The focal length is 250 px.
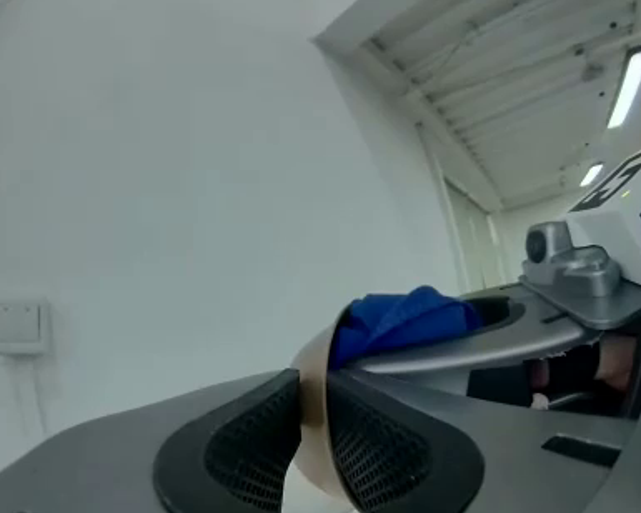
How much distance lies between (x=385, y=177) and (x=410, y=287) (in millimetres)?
503

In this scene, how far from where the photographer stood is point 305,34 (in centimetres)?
94.3

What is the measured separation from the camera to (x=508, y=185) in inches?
151.31

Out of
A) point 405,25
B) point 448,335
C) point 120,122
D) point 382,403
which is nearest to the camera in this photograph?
point 382,403

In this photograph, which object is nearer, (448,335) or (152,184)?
(448,335)

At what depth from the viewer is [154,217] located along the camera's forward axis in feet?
1.349

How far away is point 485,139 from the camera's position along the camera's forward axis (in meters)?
2.376

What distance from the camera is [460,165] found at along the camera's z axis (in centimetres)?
257.1

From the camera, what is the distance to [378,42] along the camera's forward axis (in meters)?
1.225

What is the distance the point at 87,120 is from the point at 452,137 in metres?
2.619

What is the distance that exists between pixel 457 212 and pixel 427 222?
5.449ft

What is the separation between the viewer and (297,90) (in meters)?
0.792

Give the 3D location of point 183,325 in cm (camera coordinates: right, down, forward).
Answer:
(-24.6, 12.8, 41.4)

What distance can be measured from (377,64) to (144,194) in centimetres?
139.4

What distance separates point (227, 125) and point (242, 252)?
1.075 feet

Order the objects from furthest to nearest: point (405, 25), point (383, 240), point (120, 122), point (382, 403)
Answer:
point (405, 25) → point (383, 240) → point (120, 122) → point (382, 403)

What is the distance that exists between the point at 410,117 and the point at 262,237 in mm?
1710

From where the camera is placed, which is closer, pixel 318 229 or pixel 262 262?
pixel 262 262

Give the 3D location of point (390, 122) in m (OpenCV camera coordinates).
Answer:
(0.420, -0.786, 1.359)

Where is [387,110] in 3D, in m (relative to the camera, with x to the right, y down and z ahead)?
(0.414, -0.880, 1.382)

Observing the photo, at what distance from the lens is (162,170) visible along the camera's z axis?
0.434 m

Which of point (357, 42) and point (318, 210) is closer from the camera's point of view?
point (318, 210)

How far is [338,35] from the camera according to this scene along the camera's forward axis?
0.949 meters
